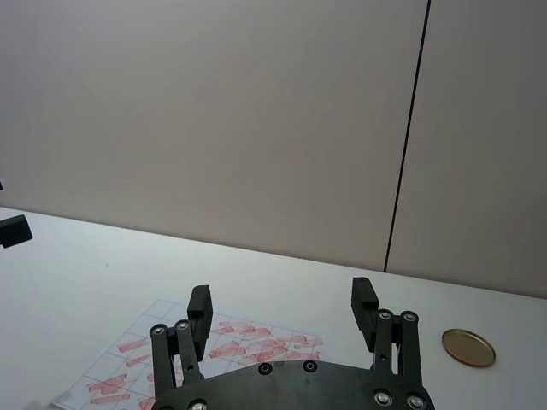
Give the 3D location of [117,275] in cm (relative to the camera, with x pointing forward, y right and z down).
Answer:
(60.6, -27.9, 12.7)

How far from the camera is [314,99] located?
1.809ft

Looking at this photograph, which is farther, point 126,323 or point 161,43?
point 161,43

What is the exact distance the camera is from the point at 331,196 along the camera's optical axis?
0.608m

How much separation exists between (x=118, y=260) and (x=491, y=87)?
2.267 feet

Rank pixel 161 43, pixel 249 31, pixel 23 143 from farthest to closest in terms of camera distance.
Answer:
pixel 23 143 → pixel 161 43 → pixel 249 31

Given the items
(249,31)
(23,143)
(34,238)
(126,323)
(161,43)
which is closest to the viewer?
(126,323)

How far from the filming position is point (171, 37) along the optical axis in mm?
580

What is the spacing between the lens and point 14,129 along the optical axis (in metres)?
0.765

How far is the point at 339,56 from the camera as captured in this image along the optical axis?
516 millimetres

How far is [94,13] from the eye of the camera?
60.2 centimetres

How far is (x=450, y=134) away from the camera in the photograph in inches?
20.16

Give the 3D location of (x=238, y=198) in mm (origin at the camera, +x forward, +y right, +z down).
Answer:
(667, -67, -13)

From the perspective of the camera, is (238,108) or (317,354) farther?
(238,108)

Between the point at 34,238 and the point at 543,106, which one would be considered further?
the point at 34,238

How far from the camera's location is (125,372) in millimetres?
425

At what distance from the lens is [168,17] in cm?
56.8

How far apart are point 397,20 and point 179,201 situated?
0.509 metres

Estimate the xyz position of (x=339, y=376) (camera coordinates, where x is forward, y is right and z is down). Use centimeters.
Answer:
(10.0, 2.0, 5.1)

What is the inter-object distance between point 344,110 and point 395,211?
0.644 feet

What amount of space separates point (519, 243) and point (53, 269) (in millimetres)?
811

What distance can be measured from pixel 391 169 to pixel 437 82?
0.477ft

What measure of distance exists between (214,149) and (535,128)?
51.3 cm
